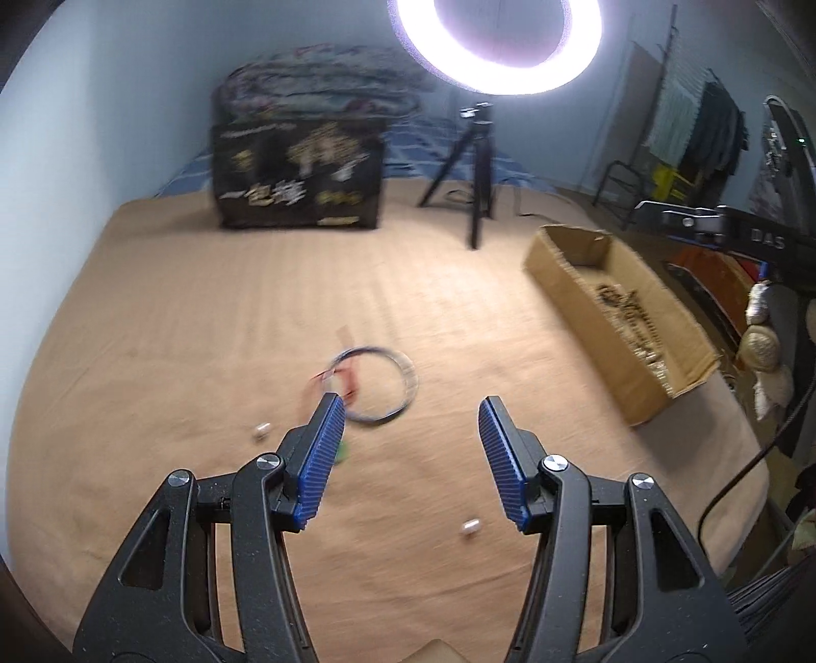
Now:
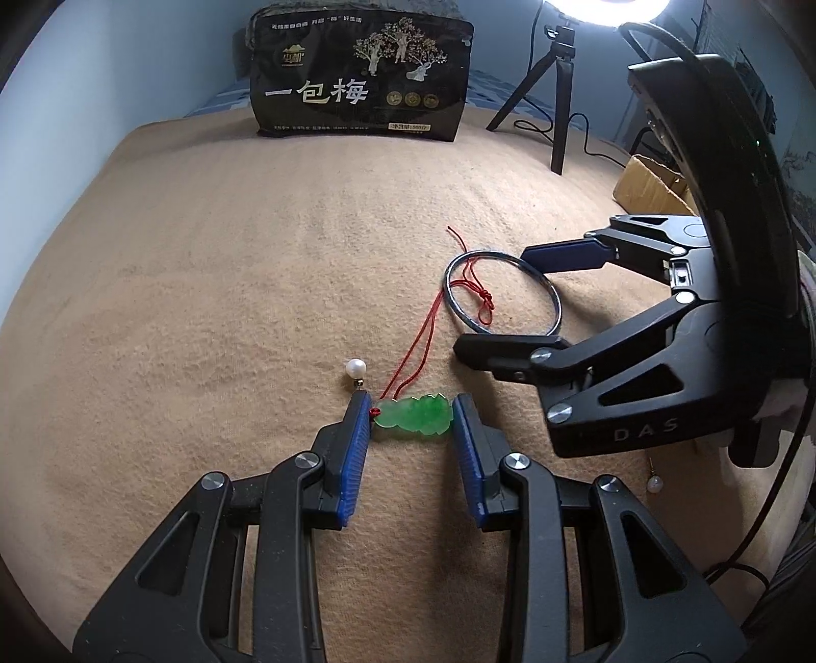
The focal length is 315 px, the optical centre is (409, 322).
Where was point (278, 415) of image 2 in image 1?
[222, 456]
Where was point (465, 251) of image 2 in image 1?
[351, 348]
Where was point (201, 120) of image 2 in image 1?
[177, 199]
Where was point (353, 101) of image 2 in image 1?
[291, 202]
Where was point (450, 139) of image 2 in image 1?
[374, 227]
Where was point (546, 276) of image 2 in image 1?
[412, 363]
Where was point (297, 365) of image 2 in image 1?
[234, 428]
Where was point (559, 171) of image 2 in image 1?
[473, 247]
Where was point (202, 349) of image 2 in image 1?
[181, 414]
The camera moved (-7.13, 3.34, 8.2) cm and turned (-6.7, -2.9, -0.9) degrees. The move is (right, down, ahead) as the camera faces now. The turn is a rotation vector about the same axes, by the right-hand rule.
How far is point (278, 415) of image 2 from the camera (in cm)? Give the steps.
Match in image 1: (222, 456)
Lens distortion: too large to triangulate
Depth by eye ≈ 11.3 cm
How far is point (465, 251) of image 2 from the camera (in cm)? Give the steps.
Match in image 1: (351, 348)
Lens distortion: small
Corrected for the turn = (351, 348) rotated by (6.7, 2.9, 0.9) degrees = (367, 310)
Disparity in x = 367 - 465 = -98 px
Pixels from centre = 367 - 409 = -42 px
Depth = (focal length * move right - pixels from centre * move ahead) / disparity = (315 * (-7.13) - (-42) * 8.2) / (-98) = (-2245.95 - (-344.4)) / (-98) = -1901.55 / (-98) = 19.4 cm
